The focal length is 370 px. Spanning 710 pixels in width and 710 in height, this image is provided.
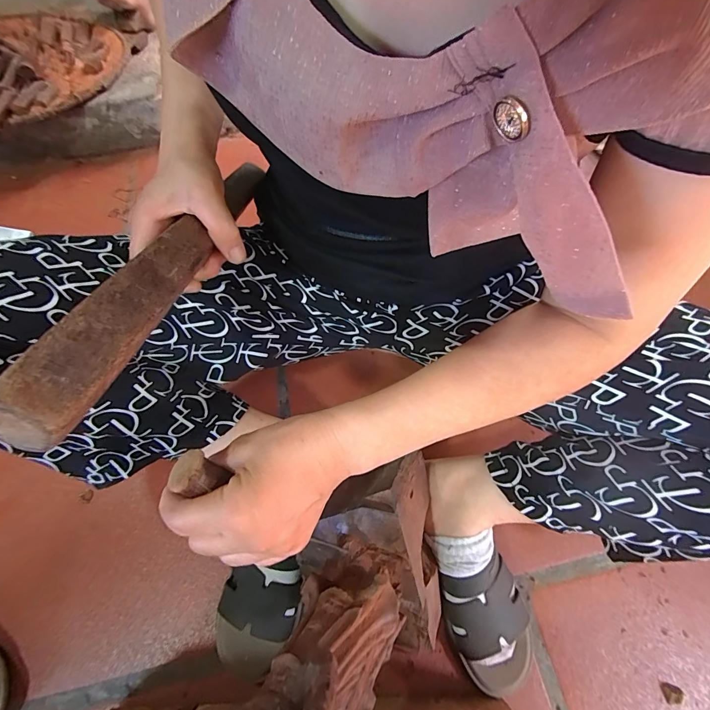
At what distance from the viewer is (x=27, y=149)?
0.786 m

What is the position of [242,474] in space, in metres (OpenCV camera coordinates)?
(-0.068, 0.073, 0.231)

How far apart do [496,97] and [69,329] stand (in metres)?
0.221

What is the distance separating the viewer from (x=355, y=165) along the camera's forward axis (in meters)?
0.189

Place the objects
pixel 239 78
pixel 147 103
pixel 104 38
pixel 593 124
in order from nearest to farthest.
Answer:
1. pixel 593 124
2. pixel 239 78
3. pixel 147 103
4. pixel 104 38

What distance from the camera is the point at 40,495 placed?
0.514 meters

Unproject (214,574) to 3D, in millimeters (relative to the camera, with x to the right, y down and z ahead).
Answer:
(-170, 267, 470)

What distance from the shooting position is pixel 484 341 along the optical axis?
10.44 inches

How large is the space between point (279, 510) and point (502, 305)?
26.2 centimetres

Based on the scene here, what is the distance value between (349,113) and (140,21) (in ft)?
4.108

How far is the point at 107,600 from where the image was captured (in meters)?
0.460

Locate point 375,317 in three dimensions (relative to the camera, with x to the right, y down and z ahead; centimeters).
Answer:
(2.3, -3.9, 37.1)

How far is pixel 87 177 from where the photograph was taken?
31.84 inches

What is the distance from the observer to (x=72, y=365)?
0.584 ft

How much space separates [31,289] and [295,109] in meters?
0.272

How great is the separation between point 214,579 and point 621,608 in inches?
19.54

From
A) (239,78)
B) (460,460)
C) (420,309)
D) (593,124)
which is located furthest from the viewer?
(460,460)

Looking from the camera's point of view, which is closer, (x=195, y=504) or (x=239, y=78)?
(x=239, y=78)

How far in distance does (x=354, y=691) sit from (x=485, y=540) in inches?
7.92

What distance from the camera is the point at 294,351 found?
40.7cm

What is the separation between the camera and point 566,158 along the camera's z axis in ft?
0.426

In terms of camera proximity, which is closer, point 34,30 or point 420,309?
point 420,309

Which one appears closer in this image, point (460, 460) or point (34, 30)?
point (460, 460)
